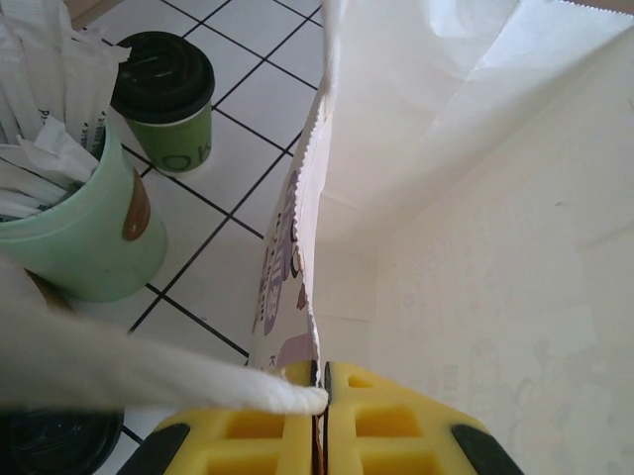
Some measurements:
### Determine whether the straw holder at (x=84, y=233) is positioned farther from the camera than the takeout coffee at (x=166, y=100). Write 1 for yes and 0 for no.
0

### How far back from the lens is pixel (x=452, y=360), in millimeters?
246 millimeters

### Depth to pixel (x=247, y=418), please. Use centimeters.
7.2 centimeters

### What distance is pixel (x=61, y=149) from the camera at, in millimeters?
174 millimeters

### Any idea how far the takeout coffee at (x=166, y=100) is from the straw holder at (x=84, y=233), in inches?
4.8 inches

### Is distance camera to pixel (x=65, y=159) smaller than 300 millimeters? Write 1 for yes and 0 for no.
1

